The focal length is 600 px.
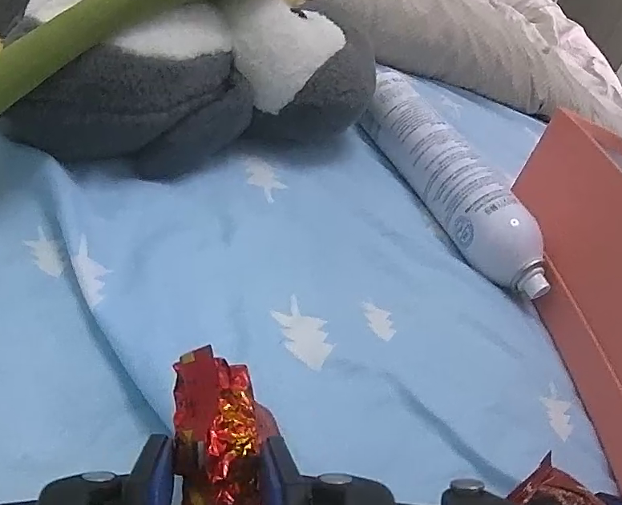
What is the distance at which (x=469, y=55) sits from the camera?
0.69 m

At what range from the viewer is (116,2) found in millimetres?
307

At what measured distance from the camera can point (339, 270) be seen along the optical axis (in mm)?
367

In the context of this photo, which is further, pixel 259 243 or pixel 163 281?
pixel 259 243

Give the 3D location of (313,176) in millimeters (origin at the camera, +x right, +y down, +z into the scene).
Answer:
(3, -55, 434)

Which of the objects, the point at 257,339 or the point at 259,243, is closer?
the point at 257,339

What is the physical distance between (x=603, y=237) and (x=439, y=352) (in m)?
0.15

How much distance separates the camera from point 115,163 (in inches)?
13.92

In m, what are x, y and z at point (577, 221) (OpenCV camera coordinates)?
(0.195, -0.026, 0.407)

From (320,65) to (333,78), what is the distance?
0.01 meters

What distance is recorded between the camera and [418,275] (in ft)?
1.29

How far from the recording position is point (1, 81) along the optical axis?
253 millimetres

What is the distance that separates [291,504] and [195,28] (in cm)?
32.2

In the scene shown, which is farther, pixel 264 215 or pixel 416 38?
pixel 416 38

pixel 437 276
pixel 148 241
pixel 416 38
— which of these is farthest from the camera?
pixel 416 38

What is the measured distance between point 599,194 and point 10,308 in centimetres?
37.5

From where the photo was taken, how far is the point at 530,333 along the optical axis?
1.298 feet

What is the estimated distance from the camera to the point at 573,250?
1.331 feet

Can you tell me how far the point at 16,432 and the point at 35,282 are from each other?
3.29 inches

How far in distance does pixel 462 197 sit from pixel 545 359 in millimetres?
130

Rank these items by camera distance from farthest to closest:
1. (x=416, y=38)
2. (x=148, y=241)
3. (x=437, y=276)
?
(x=416, y=38) > (x=437, y=276) > (x=148, y=241)

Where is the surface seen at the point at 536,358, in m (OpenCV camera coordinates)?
(0.152, 0.066, 0.377)

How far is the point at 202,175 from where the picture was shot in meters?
0.38
